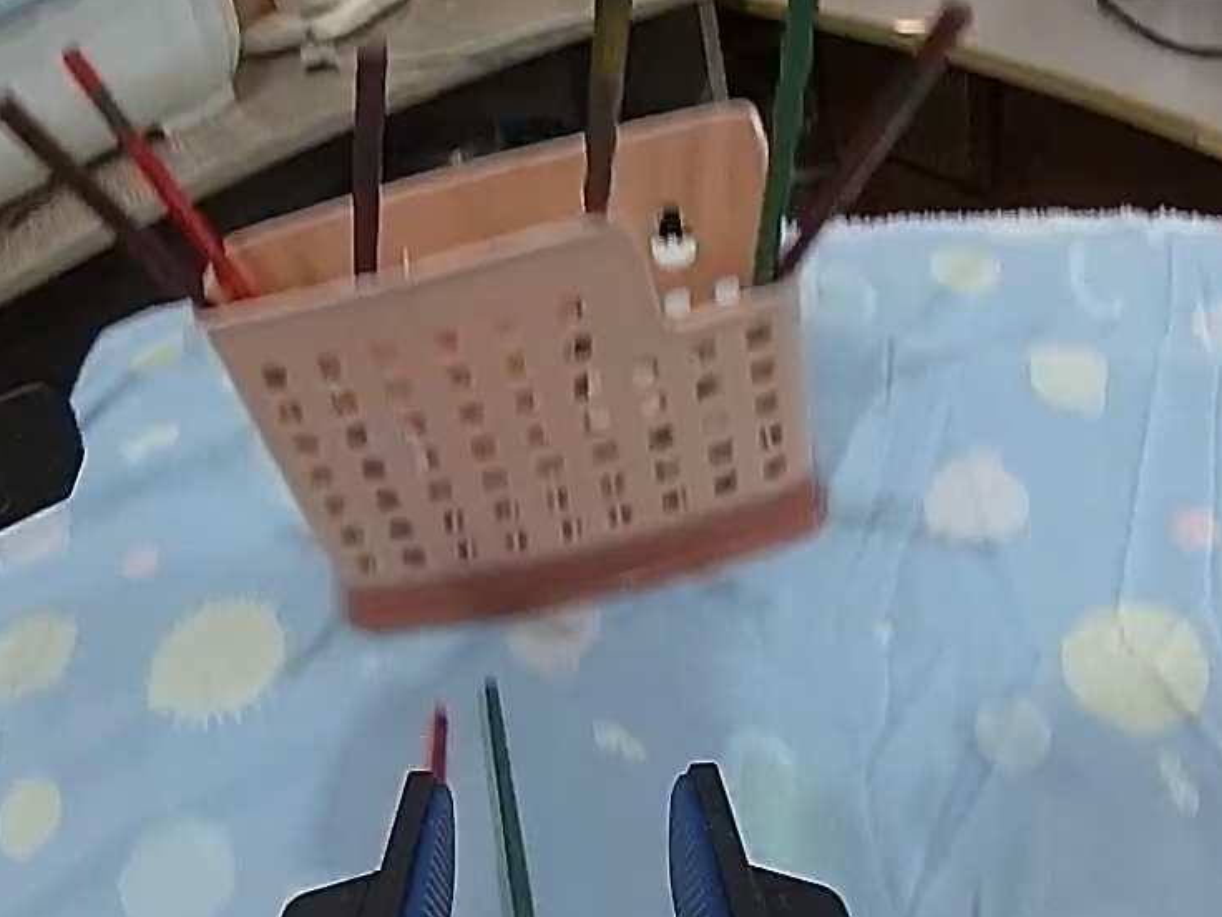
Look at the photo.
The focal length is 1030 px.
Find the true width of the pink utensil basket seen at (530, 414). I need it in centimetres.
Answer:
17.9 centimetres
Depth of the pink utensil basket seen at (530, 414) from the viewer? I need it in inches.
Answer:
12.8 inches
